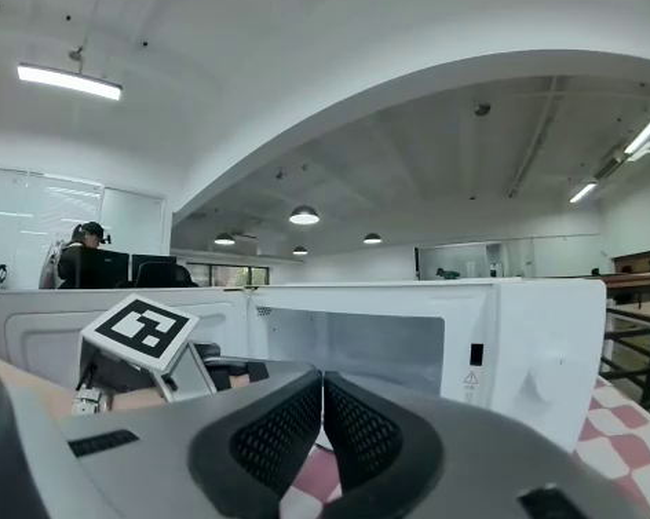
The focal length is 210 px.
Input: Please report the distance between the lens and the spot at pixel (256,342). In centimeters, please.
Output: Approx. 32 cm
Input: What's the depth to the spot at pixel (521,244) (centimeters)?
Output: Approx. 385 cm
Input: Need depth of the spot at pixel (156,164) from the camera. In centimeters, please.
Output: Approx. 255 cm
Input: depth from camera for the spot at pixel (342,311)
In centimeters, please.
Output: Approx. 24 cm
